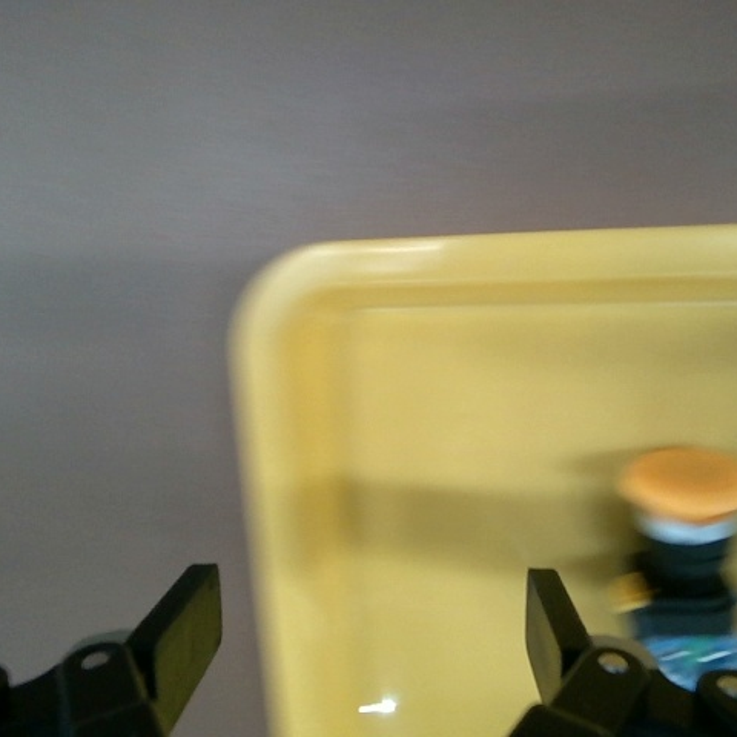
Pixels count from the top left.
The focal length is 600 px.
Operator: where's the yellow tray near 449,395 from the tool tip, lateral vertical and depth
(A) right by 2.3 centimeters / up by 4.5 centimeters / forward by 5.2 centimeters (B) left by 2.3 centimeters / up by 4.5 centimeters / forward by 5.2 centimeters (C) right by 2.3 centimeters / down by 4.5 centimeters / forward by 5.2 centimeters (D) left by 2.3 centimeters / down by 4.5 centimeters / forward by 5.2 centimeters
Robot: A
